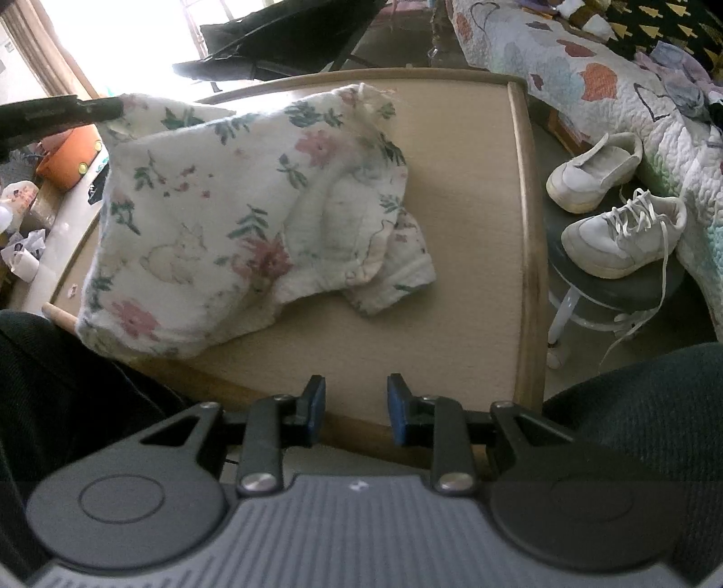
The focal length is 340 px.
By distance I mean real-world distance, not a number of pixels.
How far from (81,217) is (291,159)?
193.7 cm

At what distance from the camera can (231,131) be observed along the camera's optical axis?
0.152 m

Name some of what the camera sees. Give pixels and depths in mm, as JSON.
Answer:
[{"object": "white floral garment", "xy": [253, 217], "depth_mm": 164}, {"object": "tan table", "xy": [474, 253], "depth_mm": 202}]

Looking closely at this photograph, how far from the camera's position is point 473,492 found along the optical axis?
0.054m

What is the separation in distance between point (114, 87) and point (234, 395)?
3.585m

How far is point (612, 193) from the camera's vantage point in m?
0.428

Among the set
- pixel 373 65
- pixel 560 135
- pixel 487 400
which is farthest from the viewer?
pixel 373 65

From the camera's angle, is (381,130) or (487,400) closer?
(487,400)

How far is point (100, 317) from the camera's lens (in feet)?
0.502

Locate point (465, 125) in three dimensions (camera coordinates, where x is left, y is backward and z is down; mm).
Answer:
(-98, -264, -163)

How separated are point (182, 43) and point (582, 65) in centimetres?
313.8

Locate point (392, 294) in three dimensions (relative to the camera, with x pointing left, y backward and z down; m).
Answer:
(-0.018, -0.178, -0.006)

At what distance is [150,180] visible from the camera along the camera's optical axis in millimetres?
147

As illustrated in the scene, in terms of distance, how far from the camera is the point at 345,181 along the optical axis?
185 millimetres

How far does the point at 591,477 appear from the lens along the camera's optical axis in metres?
0.049

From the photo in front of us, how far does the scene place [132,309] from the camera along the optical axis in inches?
6.24

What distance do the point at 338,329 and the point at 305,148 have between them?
104mm

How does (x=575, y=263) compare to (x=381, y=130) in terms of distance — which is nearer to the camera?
(x=381, y=130)
